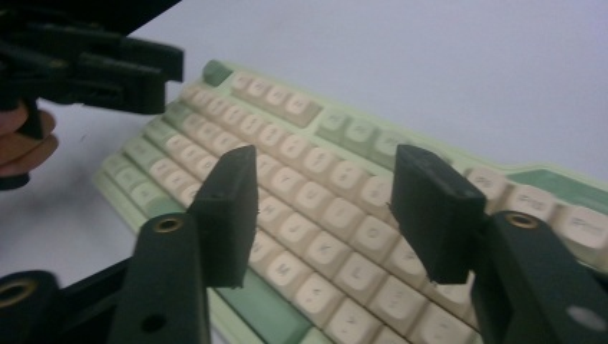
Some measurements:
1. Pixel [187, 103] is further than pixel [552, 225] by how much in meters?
0.116
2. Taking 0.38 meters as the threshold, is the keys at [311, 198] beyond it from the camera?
no
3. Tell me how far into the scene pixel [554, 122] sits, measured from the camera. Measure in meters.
0.192
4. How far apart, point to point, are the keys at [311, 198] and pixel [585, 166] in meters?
0.153
